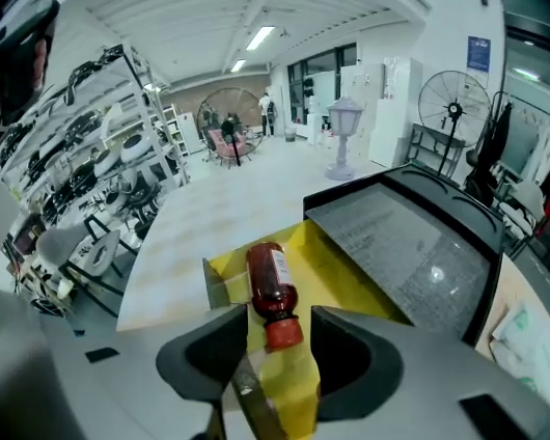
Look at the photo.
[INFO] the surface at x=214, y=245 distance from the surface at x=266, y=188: 19.1 cm
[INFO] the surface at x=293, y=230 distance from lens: 19.5 cm
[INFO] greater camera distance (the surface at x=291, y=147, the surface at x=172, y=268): the surface at x=291, y=147
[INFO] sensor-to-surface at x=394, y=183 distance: 19.5 cm
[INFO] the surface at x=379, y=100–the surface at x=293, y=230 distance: 302.0 cm
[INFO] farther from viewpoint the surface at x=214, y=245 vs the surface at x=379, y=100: the surface at x=379, y=100
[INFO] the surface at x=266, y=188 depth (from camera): 37.9 cm
